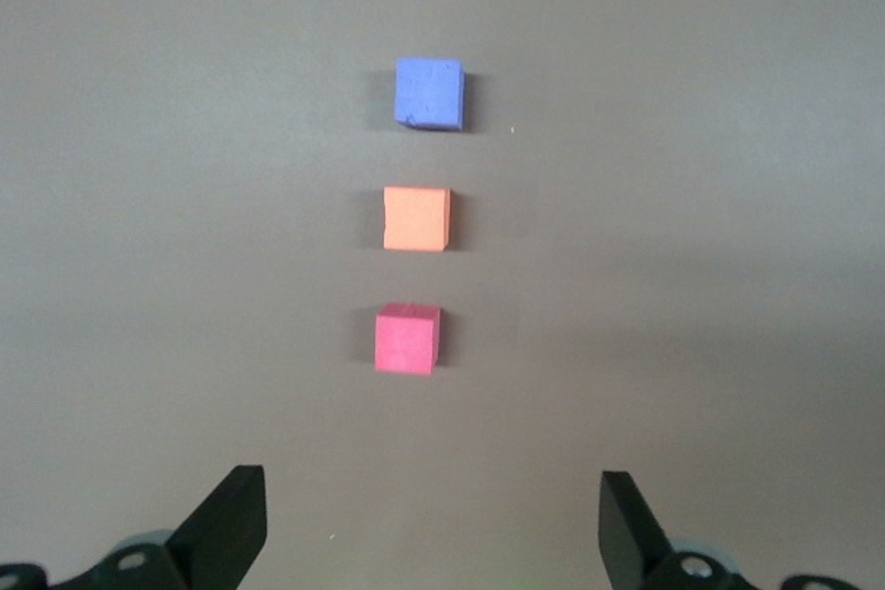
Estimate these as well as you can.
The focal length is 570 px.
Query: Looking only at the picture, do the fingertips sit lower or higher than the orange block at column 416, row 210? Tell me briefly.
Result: In the picture, the fingertips appear lower than the orange block at column 416, row 210.
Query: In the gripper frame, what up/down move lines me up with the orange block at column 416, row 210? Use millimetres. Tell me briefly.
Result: It's 104 millimetres up in the gripper's frame.
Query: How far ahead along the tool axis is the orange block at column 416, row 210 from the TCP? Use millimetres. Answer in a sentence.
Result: In the pointing direction, the distance still to close between the jaws and the orange block at column 416, row 210 is 397 millimetres.
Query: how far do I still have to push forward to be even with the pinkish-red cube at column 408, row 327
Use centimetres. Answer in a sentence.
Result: The pinkish-red cube at column 408, row 327 lies ahead of the gripper tips, along the gripper axis, by 41.6 centimetres.
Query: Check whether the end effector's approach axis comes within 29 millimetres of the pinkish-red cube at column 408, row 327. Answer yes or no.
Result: no
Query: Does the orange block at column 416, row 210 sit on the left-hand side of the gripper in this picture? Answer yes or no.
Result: yes
